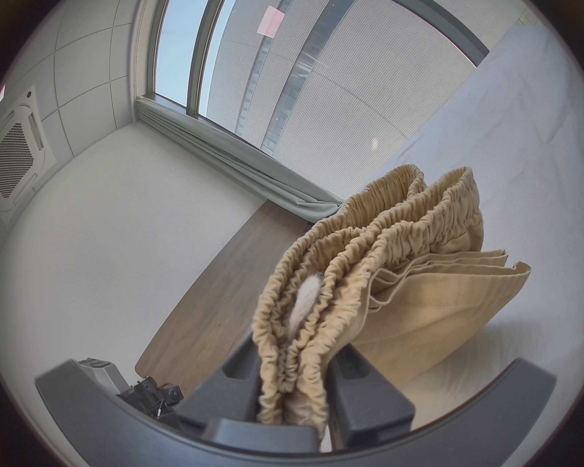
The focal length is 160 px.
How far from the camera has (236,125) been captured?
1.150m

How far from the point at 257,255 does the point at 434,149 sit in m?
1.059

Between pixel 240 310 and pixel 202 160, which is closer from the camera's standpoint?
pixel 240 310

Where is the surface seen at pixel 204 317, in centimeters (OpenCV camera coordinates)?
(-47.0, 44.9, 75.1)

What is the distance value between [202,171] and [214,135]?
1.094ft

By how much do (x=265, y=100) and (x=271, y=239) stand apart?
3.282ft

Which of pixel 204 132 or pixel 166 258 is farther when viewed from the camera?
pixel 204 132

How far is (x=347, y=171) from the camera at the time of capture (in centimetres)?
105.0

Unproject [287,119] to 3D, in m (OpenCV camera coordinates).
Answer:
(-0.032, -0.791, 0.983)

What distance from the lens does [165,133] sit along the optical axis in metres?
1.180

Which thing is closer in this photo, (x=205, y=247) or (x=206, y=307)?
(x=206, y=307)

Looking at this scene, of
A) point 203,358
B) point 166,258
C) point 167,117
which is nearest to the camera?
point 203,358

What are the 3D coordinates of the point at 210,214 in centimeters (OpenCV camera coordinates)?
(-59.7, -14.2, 110.6)

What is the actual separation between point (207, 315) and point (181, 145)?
154.1 cm

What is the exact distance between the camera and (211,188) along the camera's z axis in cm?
120.8

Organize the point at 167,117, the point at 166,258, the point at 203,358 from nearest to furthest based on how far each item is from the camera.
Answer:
1. the point at 203,358
2. the point at 166,258
3. the point at 167,117

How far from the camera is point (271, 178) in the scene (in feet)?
3.799

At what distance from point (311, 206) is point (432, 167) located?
83.5 cm

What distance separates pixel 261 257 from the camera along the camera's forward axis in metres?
1.061

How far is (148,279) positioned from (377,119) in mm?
1638

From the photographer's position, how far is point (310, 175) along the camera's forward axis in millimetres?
1174

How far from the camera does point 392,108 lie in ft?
2.263

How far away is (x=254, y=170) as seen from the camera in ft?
3.770
